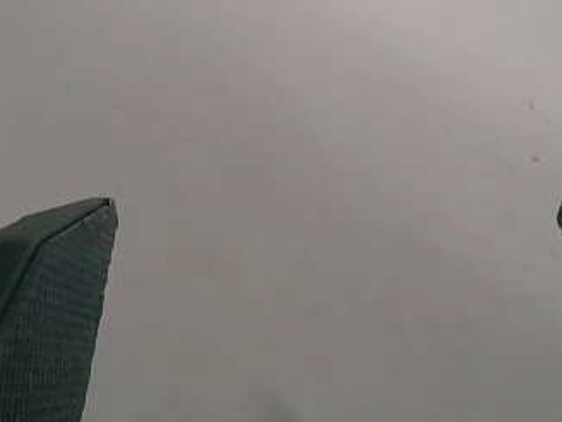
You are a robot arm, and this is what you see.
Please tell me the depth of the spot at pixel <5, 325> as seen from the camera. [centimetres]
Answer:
6.6
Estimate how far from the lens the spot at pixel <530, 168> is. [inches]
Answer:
8.1
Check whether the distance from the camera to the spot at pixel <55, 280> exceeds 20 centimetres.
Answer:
no
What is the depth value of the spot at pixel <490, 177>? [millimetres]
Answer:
201
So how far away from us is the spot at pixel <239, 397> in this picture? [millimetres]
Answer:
146
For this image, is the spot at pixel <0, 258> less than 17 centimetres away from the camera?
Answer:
yes
